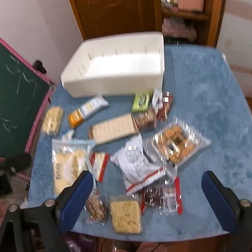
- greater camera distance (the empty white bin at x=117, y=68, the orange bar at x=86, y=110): the empty white bin
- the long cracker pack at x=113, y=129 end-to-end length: 0.12m
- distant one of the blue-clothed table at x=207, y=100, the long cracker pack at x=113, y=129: the blue-clothed table
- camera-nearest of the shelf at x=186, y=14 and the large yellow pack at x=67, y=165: the large yellow pack
